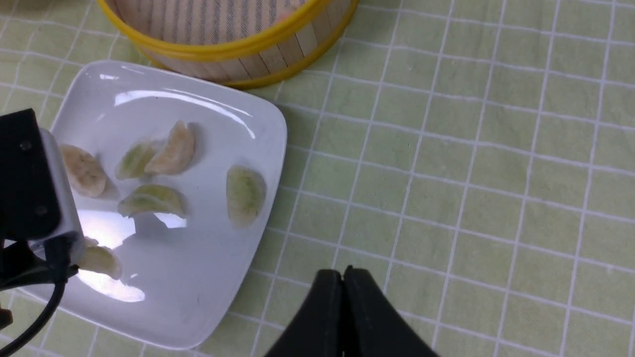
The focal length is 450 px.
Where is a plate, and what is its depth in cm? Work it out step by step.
Location: (186, 257)
Edge pixels: (114, 331), (187, 77)
Size in pixels = sqrt((187 - 114)^2 + (331 - 77)^2) = 264 px
True size: about 23.7 cm
Depth = focal length * true size / size in pixels = 450 * 23.7 / 264 = 40.4 cm
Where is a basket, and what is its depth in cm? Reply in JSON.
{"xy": [239, 43], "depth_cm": 37.7}
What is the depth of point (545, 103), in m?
0.398
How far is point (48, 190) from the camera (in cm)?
26.3
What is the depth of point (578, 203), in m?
0.374
